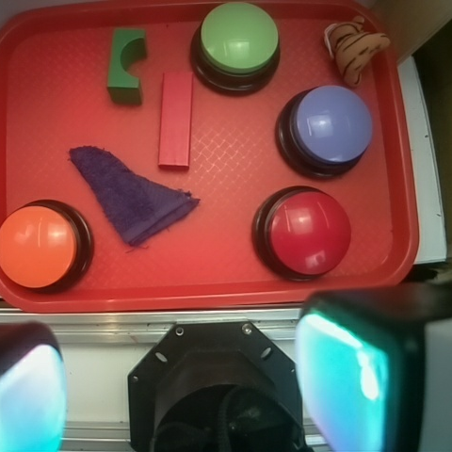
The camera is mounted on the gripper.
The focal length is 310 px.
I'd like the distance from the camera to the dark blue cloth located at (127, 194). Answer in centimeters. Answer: 28.5
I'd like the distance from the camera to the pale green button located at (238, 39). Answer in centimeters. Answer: 27.1
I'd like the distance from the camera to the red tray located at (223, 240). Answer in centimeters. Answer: 29.1
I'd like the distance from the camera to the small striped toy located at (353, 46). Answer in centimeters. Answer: 26.9
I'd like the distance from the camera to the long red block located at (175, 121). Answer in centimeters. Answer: 28.5
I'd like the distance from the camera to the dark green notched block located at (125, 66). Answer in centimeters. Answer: 29.2
